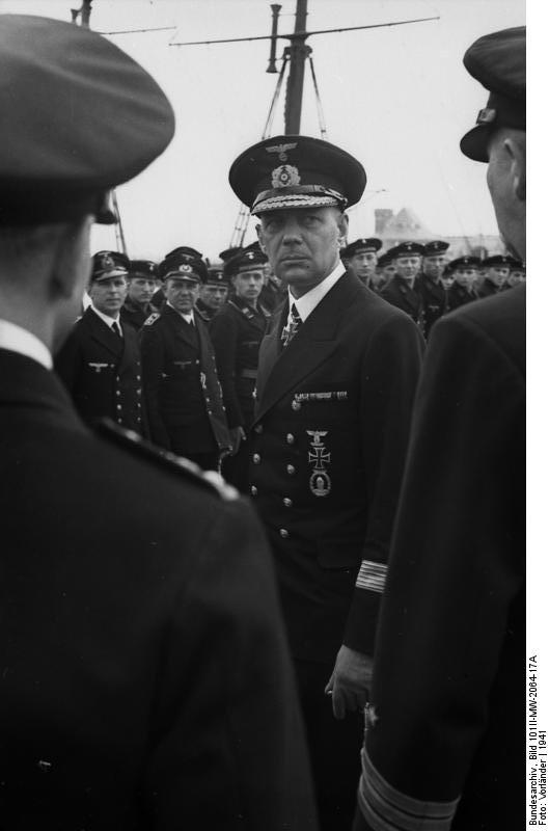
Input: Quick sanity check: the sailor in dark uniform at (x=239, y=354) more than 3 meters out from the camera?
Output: yes
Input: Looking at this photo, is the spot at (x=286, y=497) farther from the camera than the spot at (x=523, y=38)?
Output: yes
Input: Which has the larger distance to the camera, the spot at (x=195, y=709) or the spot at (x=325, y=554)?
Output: the spot at (x=325, y=554)
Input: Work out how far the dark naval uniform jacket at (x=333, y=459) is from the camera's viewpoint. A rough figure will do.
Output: 2.3 meters
